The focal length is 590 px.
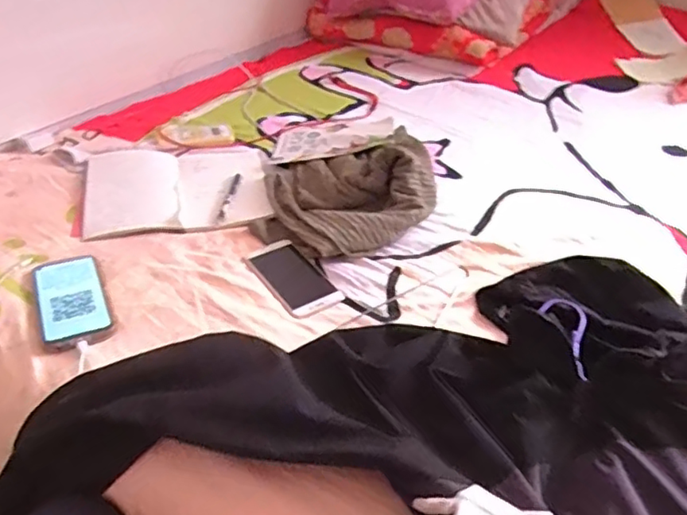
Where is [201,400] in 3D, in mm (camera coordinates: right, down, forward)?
(-131, 133, 549)

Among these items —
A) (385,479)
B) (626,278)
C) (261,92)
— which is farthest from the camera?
(261,92)

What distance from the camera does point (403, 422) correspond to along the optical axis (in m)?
0.549

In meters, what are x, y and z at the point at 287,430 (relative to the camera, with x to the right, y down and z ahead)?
(-0.050, 0.153, 0.527)

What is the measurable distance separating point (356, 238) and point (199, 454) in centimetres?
35.5

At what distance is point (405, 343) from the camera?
625mm

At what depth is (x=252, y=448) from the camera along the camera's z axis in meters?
0.530

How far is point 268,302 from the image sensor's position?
2.401 ft

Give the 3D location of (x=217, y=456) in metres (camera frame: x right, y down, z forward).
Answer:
(-0.114, 0.180, 0.539)

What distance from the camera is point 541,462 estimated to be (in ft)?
1.772

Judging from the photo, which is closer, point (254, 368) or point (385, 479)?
point (385, 479)

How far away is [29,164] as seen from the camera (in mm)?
926

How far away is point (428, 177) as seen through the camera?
873 mm

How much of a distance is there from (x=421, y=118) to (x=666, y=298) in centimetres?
57.8

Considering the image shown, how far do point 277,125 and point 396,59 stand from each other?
40.5cm

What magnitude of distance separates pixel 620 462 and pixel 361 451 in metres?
0.236

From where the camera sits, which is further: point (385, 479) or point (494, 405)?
point (494, 405)

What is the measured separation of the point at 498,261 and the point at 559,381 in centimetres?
22.6

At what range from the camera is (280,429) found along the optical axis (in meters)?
0.528

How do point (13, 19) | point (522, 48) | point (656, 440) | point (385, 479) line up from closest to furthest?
point (385, 479), point (656, 440), point (13, 19), point (522, 48)

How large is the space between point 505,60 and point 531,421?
101.2cm

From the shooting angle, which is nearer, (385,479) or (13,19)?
(385,479)

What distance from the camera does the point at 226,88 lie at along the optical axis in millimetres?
1219
